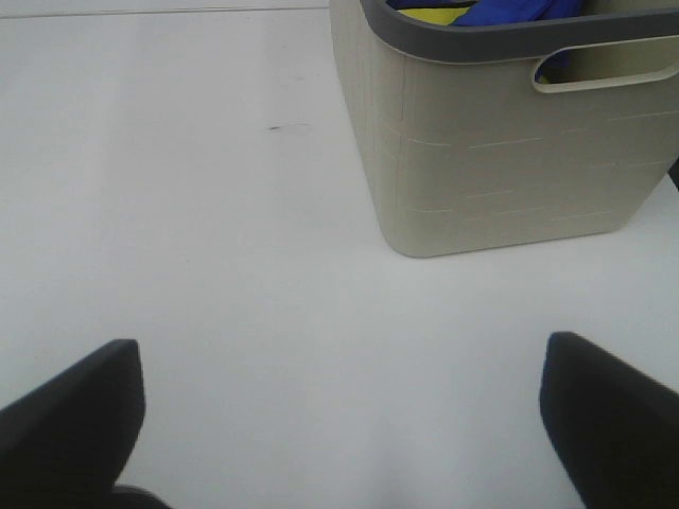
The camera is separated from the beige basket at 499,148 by 34.3 centimeters.
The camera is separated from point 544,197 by 39.6 centimeters.
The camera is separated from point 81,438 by 9.2 centimeters.
